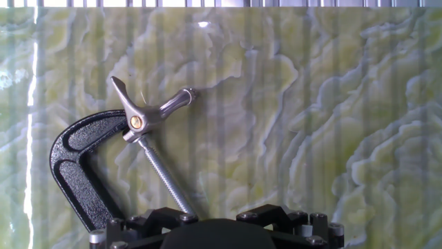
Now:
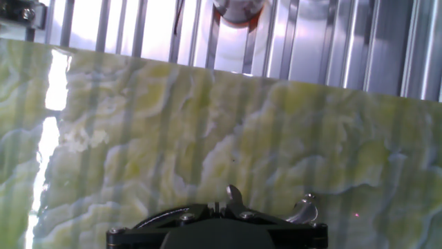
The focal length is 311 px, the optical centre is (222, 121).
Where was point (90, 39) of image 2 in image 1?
out of view
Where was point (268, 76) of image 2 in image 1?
[147, 5]
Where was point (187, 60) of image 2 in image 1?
[82, 3]
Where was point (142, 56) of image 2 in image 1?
[45, 5]
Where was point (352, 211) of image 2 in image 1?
[225, 98]
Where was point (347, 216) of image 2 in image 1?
[222, 102]
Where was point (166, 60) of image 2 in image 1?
[65, 5]
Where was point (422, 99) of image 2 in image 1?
[263, 6]
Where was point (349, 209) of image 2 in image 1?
[222, 97]
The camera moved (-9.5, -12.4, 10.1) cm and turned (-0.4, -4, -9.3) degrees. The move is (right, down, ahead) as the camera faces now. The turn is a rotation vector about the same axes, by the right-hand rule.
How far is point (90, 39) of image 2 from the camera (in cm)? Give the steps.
Match in image 1: out of view, so can't triangulate
Estimated depth ≈ 33.7 cm
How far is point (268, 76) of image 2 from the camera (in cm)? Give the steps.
Match in image 1: (147, 5)
Lens distortion: small
Corrected for the turn = (147, 5) rotated by (0.4, 4, 9.3) degrees = (189, -5)
Parallax in y = -5 − 76 = -81 px
Pixels from centre = -5 − 121 = -126 px
Depth = (focal length × move down − pixels from centre × move ahead) / parallax = (311 × (-12.4) − (-126) × 10.1) / (-81) = (-3856.4 − (-1272.6)) / (-81) = -2583.8 / (-81) = 31.9 cm
